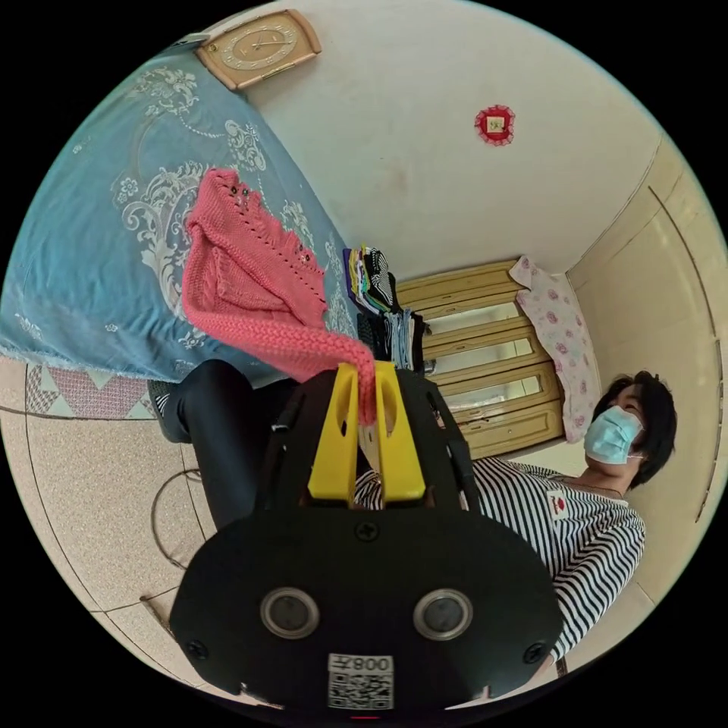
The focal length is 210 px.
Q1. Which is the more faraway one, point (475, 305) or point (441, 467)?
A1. Point (475, 305)

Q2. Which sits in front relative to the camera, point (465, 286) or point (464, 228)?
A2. Point (464, 228)

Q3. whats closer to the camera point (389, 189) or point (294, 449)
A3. Point (294, 449)

